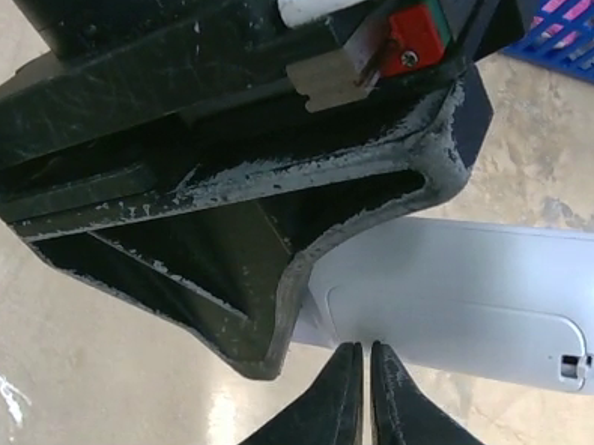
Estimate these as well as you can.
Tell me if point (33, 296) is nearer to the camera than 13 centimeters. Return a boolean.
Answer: false
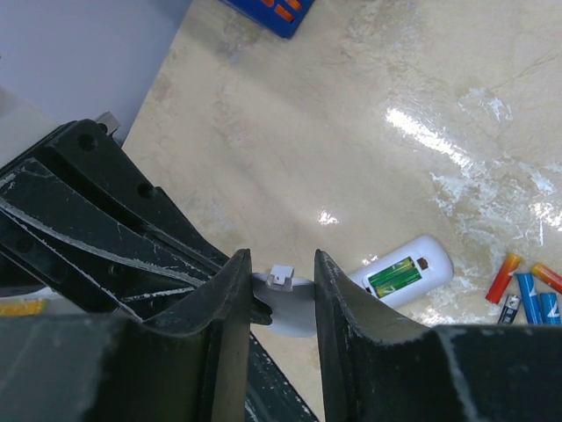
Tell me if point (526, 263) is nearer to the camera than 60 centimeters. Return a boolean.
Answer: true
